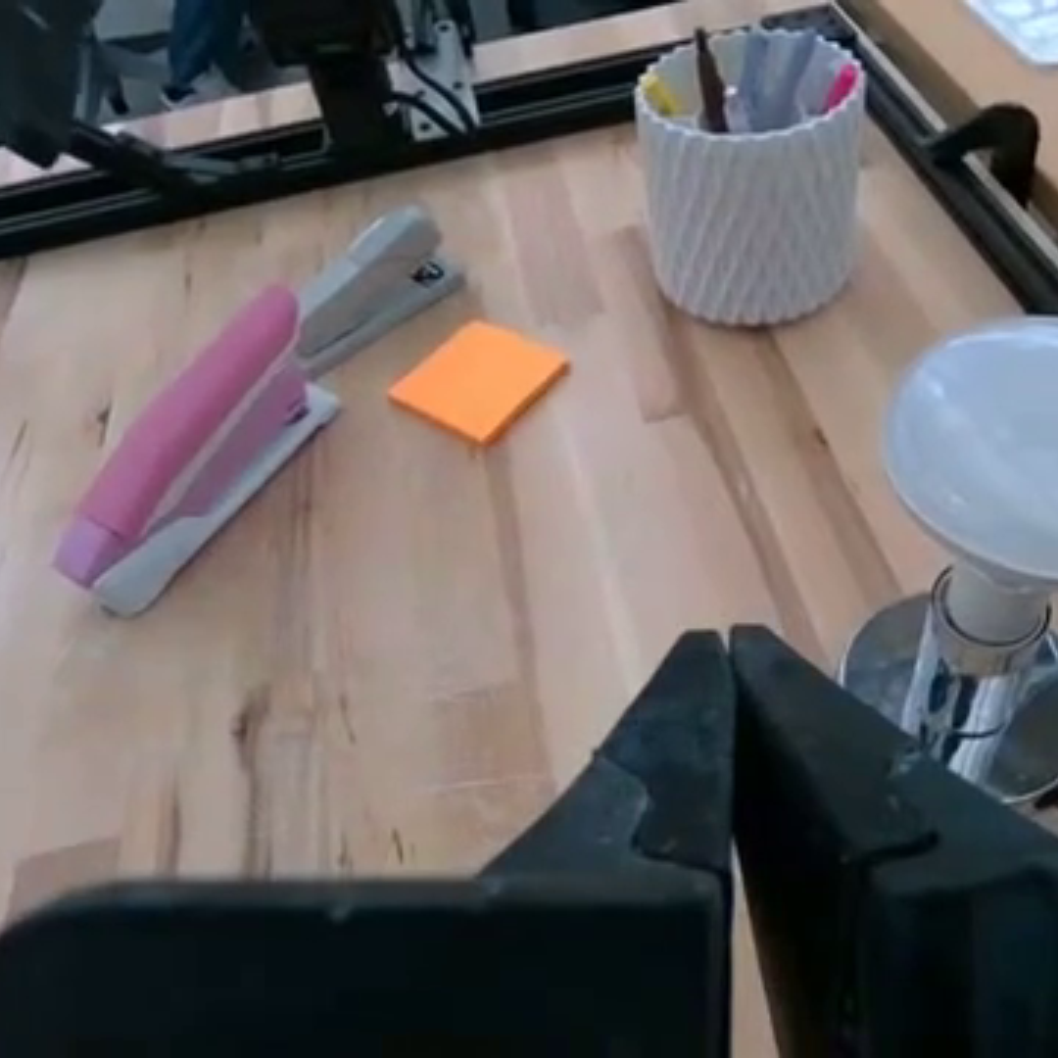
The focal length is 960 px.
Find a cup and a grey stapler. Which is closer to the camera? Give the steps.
Cup: at (750, 180), depth ~ 47.6 cm
Grey stapler: at (368, 286), depth ~ 56.5 cm
Depths: 47.6 < 56.5
Closer to the camera: cup
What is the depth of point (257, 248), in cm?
67.0
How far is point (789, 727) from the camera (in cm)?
7.9
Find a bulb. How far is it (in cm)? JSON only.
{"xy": [1053, 445], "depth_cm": 25.7}
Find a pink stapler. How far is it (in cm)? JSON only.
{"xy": [195, 442], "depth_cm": 46.0}
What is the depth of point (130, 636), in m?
0.46
